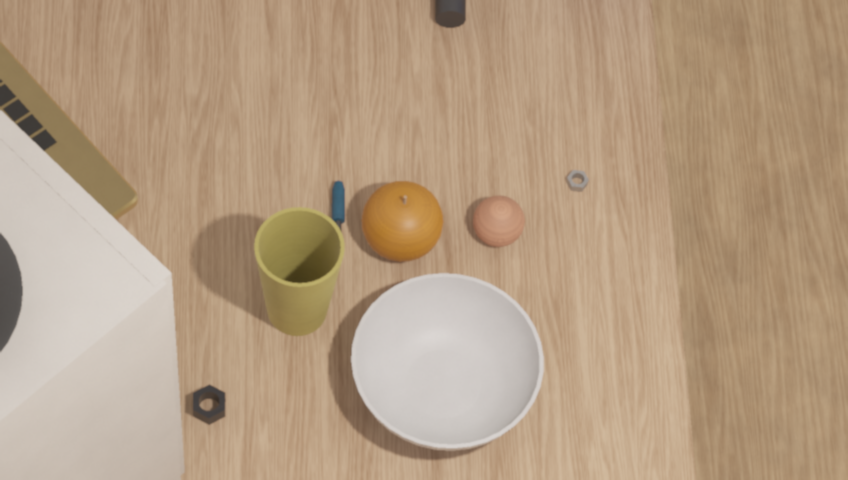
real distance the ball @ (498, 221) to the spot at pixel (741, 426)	2.6 feet.
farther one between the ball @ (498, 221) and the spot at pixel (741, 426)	The spot at pixel (741, 426).
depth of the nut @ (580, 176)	6.5 feet.
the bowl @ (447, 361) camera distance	6.2 feet.
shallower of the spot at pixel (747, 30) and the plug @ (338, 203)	The plug @ (338, 203).
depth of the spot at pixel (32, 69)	6.5 feet.
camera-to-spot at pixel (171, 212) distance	6.3 feet.
